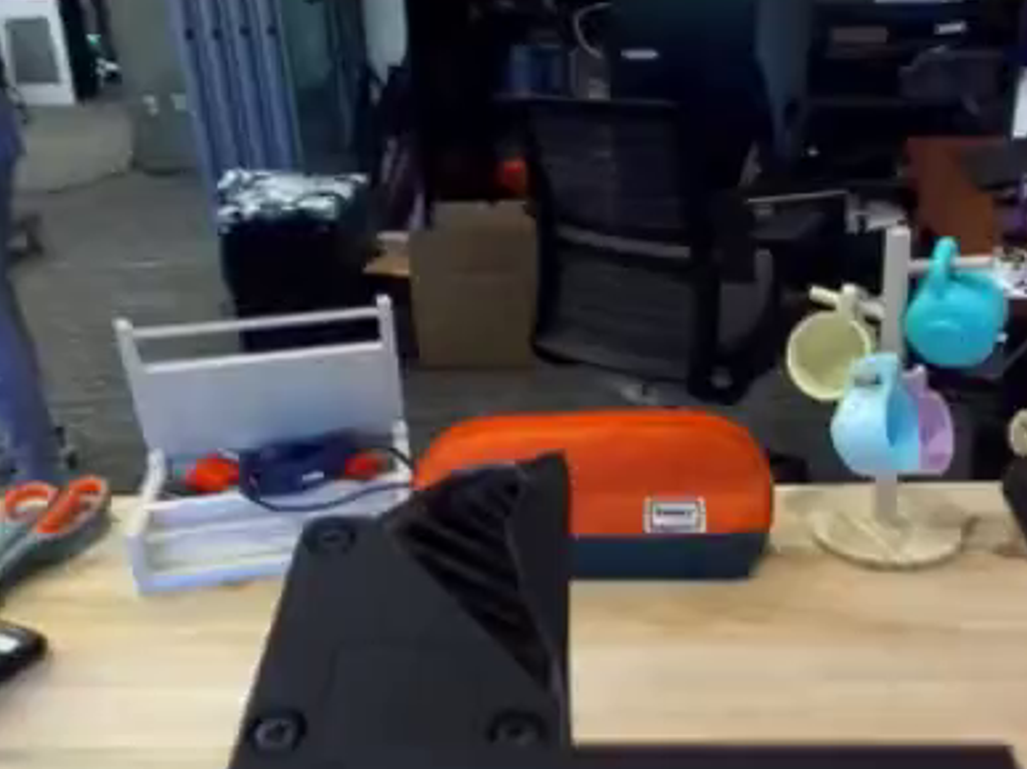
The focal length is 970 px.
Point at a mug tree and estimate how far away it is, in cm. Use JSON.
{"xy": [887, 507], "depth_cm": 65.2}
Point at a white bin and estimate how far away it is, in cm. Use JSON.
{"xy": [261, 422], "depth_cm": 70.9}
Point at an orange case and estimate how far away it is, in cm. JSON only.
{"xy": [593, 491], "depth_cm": 61.3}
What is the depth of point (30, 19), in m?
4.78
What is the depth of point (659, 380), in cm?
207.7
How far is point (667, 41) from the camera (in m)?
3.61
